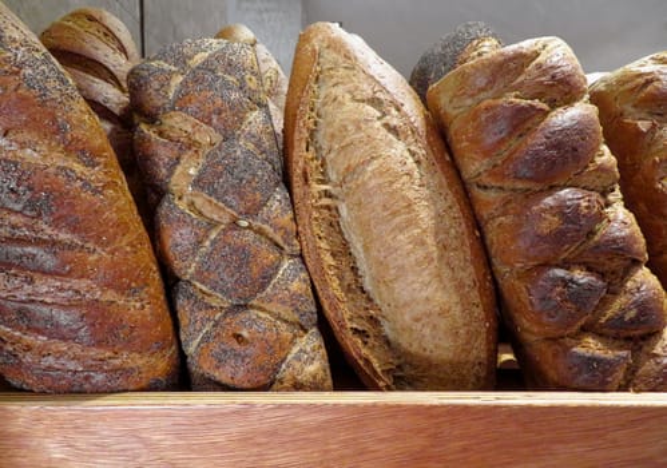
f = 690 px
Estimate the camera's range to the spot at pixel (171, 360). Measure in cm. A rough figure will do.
45cm
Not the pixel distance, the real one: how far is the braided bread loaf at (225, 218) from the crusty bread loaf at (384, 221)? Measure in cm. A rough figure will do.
11cm
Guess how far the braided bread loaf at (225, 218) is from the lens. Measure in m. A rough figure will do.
0.45m
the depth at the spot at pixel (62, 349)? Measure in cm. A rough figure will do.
41cm
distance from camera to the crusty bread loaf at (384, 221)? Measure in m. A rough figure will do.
0.46m
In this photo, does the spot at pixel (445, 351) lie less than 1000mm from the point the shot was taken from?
Yes
